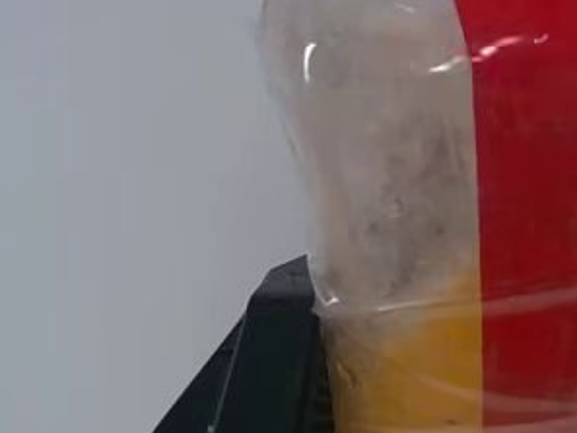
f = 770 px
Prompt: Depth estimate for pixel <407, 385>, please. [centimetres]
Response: 6.7 centimetres.

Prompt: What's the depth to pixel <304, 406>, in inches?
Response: 2.5 inches.

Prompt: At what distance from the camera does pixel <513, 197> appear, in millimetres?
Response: 57 millimetres.

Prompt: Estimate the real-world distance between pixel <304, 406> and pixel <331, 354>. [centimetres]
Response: 0.8 centimetres.

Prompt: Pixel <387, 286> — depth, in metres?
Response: 0.064 metres.

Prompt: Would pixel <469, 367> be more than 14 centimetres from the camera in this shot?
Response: No.

